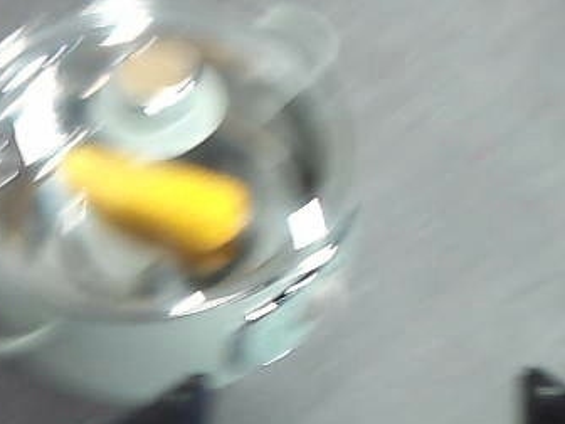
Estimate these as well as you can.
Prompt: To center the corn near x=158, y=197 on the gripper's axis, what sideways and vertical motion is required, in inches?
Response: Left 5.2 inches and down 2.9 inches.

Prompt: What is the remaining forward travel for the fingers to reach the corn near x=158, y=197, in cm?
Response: 35.5 centimeters.

